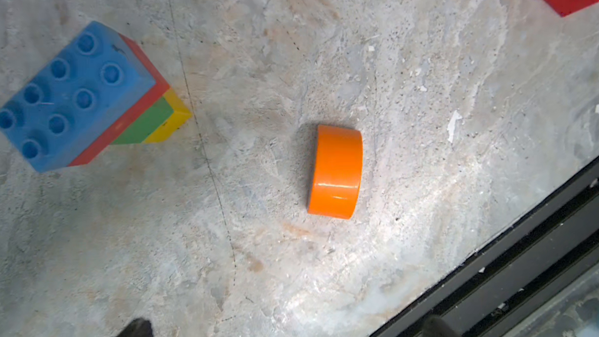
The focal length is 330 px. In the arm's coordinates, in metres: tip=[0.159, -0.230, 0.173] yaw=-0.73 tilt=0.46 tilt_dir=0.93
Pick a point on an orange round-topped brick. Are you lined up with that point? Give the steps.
Orange round-topped brick: at (339, 153)
Where the gripper would land: (295, 207)
Offset right in the image: about 0.031 m
Offset up in the image: about 0.041 m
Image right, in the arm's axes = (cos(yaw), sin(yaw)) = (cos(-0.73), sin(-0.73)) = (0.745, -0.667)
Image up, in the arm's axes = (-sin(yaw), cos(yaw)) = (0.667, 0.745)
Move = offset right * image right + offset up * image up = 0.031 * (0.745, -0.667) + 0.041 * (0.667, 0.745) = (0.050, 0.010) m
New position = tip + move = (0.159, -0.230) + (0.050, 0.010) = (0.209, -0.220) m
Length of the move = sqrt(0.050^2 + 0.010^2) = 0.051 m
Lined up (within 0.02 m)? 0.051 >= 0.02, so no
